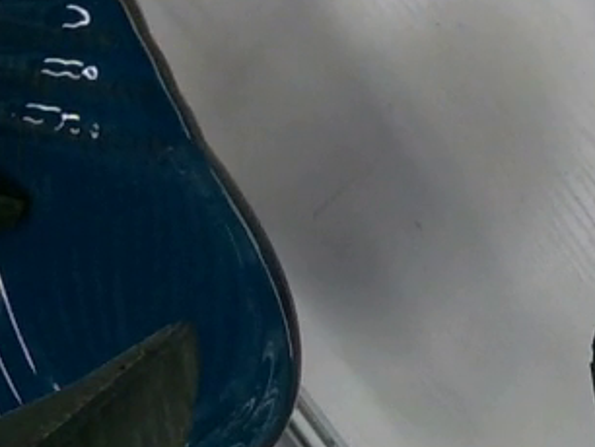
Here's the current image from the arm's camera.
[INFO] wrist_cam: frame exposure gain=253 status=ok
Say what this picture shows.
It is a close view of a shiny dark blue, plate-like object with a curved edge, against a plain grey surface.
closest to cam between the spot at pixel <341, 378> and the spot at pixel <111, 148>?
spot at pixel <111, 148>
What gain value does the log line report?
A gain of 253
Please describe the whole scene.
A glossy dark blue object with a curved, darker rim fills the left side of the view. A dark, blunt shape reaches in from the bottom left, probably part of the gripper. The rest is mostly a smooth, pale grey surface, with a few light strips near the bottom and a small dark bit at the right edge.
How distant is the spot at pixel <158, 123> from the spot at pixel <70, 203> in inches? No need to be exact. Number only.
2
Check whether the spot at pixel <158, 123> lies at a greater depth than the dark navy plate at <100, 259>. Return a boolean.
False
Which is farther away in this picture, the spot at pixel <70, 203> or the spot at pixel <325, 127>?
spot at pixel <325, 127>
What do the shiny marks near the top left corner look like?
They are short, wavy white streaks and small loops.
